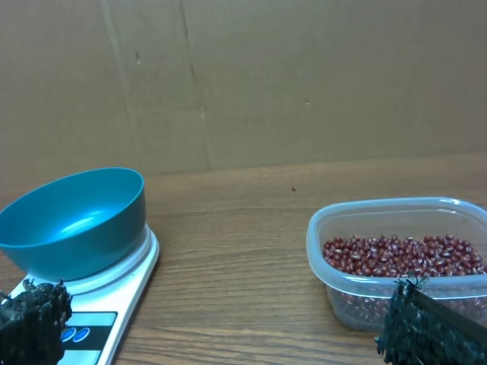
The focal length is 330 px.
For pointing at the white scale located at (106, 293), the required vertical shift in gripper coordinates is down.
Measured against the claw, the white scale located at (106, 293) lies left.
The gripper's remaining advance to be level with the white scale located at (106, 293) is 19 centimetres.
